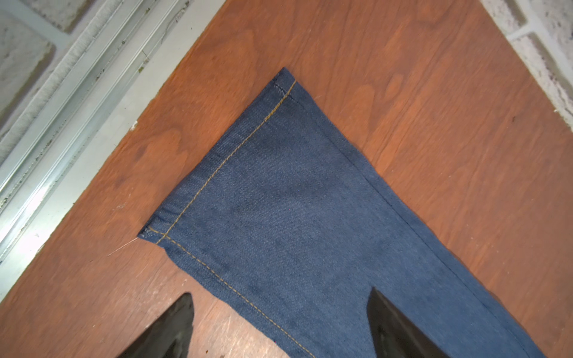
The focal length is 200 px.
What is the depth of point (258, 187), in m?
0.166
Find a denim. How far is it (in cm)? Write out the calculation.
Position in the image: (283, 223)
Edges: (272, 340), (413, 212)
Size in the image = sqrt((413 - 272)**2 + (340 - 212)**2) = 190 px
Physical size ~ 17.2 cm
Depth = focal length * physical size / size in the image = 200 * 17.2 / 190 = 18.1 cm
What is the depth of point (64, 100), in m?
0.165
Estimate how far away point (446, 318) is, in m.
0.213
